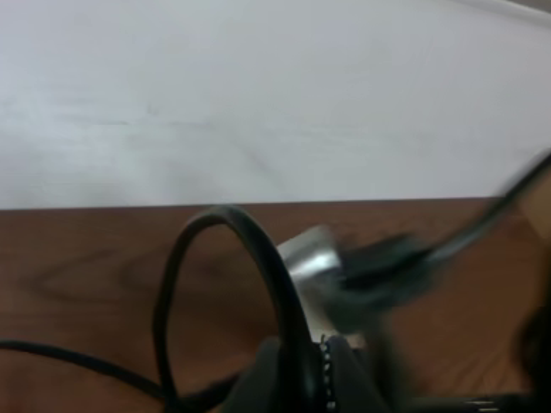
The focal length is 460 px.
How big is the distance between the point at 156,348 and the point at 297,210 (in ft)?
0.996

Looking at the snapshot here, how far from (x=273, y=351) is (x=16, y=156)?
1.669ft

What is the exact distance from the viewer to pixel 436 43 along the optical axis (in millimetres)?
562

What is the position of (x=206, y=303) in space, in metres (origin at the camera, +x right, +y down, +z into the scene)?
(-0.082, 0.116, 0.564)

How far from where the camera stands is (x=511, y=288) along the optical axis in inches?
30.37

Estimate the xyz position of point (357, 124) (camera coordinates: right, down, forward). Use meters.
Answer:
(0.113, -0.114, 0.630)

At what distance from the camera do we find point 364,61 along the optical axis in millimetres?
548

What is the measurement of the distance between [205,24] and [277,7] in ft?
0.244

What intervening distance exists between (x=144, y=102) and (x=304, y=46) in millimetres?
184

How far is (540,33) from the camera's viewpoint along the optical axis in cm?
60.4

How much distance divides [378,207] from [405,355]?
270 mm

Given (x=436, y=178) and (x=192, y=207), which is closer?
(x=192, y=207)

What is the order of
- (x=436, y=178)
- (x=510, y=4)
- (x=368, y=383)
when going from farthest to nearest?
1. (x=436, y=178)
2. (x=510, y=4)
3. (x=368, y=383)

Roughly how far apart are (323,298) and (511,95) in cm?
67.3

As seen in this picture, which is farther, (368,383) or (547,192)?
(547,192)

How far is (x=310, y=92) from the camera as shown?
1.839ft

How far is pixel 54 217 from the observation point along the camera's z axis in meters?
0.573

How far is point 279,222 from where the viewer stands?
27.28 inches

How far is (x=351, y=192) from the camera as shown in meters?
0.754

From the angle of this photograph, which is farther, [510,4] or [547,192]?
[547,192]

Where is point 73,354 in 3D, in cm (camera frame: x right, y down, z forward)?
(-20.3, 14.9, 47.8)

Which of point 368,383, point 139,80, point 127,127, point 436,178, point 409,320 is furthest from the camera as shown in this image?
point 436,178

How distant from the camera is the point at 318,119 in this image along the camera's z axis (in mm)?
600
